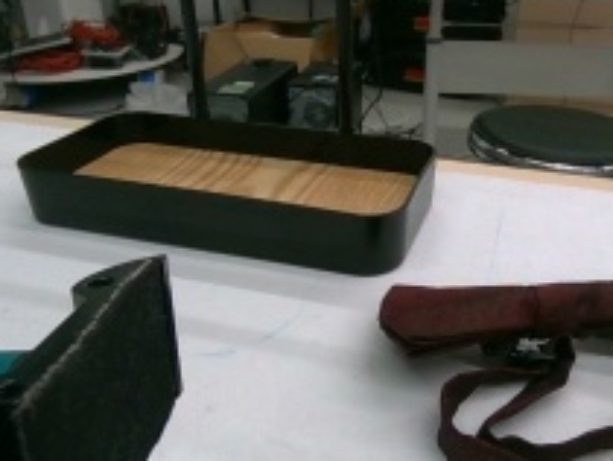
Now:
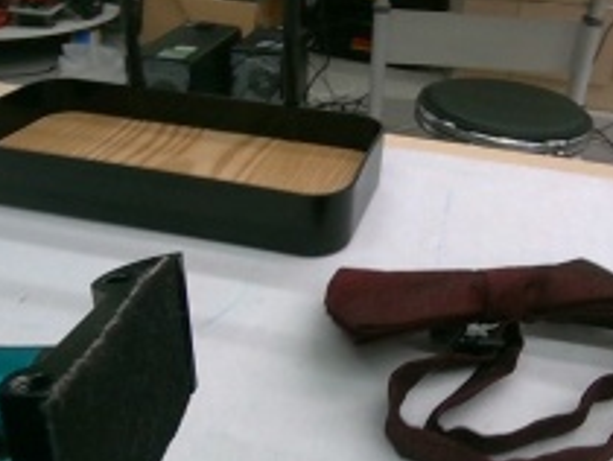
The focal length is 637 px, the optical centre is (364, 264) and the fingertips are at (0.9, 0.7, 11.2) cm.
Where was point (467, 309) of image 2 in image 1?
[518, 323]
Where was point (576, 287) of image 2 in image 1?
out of view
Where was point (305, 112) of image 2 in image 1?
[358, 138]
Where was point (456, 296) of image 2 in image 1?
[507, 310]
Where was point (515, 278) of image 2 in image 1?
[565, 294]
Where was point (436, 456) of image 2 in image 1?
out of view
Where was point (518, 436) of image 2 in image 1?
[570, 445]
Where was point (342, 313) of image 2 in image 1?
[395, 327]
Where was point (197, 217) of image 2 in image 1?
[258, 239]
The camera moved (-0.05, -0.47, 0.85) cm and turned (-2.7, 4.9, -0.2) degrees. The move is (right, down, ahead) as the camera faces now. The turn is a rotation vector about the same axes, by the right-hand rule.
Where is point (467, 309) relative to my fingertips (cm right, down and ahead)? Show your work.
In image 1: (518, 323)
Lens distortion: small
With the camera's turn undone = (518, 323) rotated by (2.7, -4.9, 0.2) degrees = (461, 293)
Shift in y = 293 - 309 = -16 px
Pixels from centre = 293 - 264 = 29 px
Depth = (focal length * move down - pixels from centre * move ahead) / shift = (637 * (-0.47) - 29 * 0.85) / (-16) = (-299.39 - 24.65) / (-16) = -324.04 / (-16) = 20.3 cm
Right of the camera = (x - centre x) * depth / focal length = (467 - 364) * 20.3 / 637 = 3.3 cm
Down from the camera = (y - centre y) * depth / focal length = (309 - 264) * 20.3 / 637 = 1.4 cm
From the fingertips = (right, down, depth) - fingertips = (3.3, 1.4, 20.3) - (0.9, 0.7, 11.2) = (2.4, 0.7, 9.1) cm
Would closing now pinch that exact spot? no
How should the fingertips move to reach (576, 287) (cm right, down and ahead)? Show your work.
In image 1: out of view, so can't triangulate
Estimated depth: about 22.0 cm
Right of the camera = (x - centre x) * depth / focal length = (576 - 364) * 22.0 / 637 = 7.3 cm
Down from the camera = (y - centre y) * depth / focal length = (287 - 264) * 22.0 / 637 = 0.8 cm
From the fingertips = (right, down, depth) - fingertips = (7.3, 0.8, 22.0) - (0.9, 0.7, 11.2) = (6.4, 0.1, 10.8) cm
Would closing now pinch that exact spot? no
